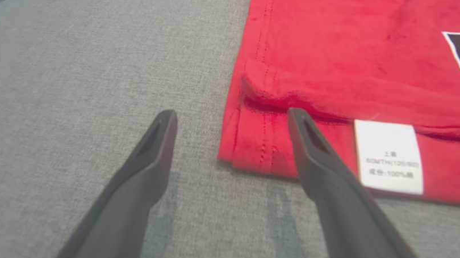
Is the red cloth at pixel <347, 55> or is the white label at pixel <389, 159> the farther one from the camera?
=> red cloth
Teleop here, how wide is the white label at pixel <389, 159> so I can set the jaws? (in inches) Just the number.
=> 1.1
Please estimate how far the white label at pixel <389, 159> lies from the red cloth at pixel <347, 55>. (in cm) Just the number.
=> 7.9
